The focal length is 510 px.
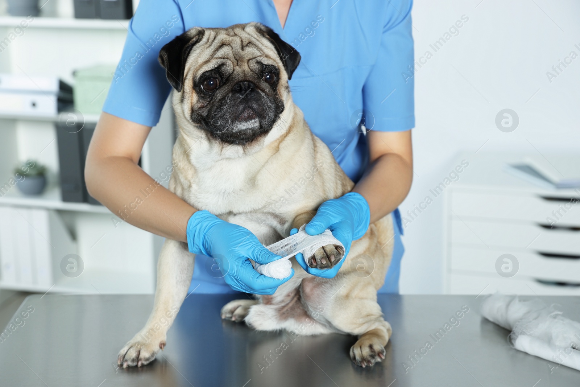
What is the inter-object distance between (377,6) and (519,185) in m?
1.63

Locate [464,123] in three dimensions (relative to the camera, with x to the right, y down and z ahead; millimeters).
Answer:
(1182, -473, 3436)

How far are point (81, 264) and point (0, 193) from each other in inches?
30.7

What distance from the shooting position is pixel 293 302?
1.59 metres

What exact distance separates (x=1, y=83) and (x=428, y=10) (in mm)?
2785

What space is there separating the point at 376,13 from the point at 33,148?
318cm

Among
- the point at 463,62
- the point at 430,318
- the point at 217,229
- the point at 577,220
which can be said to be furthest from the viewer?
the point at 463,62

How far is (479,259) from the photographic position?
2.98 metres

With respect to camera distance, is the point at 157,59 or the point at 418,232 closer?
the point at 157,59

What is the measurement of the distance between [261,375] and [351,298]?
0.36 m

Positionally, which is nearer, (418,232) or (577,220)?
(577,220)

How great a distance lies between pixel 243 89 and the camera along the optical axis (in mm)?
1395

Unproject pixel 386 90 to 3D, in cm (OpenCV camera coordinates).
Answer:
(33, -35, 174)

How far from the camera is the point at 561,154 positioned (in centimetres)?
337

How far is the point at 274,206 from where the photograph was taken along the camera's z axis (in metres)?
1.45

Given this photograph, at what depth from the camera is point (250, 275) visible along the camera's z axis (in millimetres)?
1272

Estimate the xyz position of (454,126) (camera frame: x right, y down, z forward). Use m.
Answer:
(1.12, -0.46, 3.46)

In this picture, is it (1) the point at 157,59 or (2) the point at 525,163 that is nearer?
(1) the point at 157,59

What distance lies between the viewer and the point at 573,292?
115 inches

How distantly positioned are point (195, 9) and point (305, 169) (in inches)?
25.7

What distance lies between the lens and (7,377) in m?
1.31

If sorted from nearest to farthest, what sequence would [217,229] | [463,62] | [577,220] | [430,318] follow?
[217,229] → [430,318] → [577,220] → [463,62]

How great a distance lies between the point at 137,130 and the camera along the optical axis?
1.62 meters
